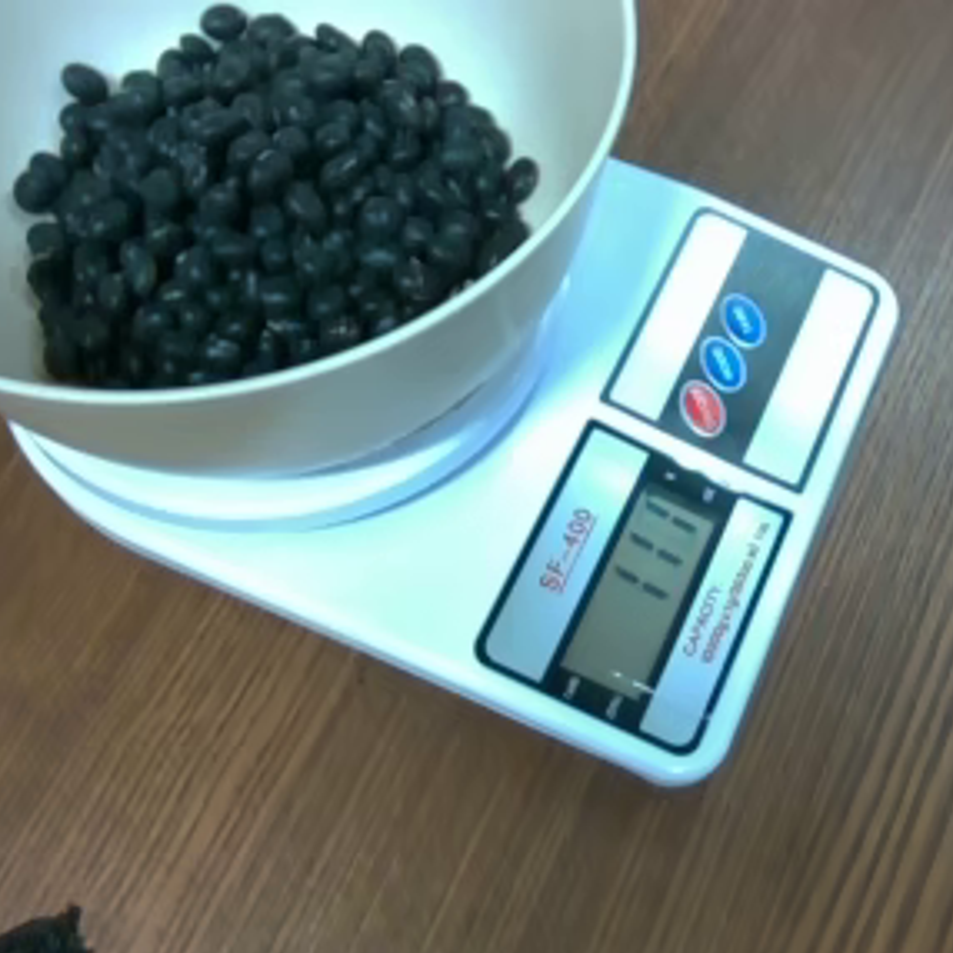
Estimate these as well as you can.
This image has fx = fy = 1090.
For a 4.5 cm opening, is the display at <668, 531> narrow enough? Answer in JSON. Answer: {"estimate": true}
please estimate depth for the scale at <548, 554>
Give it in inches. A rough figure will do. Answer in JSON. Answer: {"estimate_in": 10}
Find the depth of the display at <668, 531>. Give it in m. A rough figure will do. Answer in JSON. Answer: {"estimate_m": 0.26}
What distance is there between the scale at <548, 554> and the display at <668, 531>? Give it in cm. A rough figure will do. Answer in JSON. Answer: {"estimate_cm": 3}
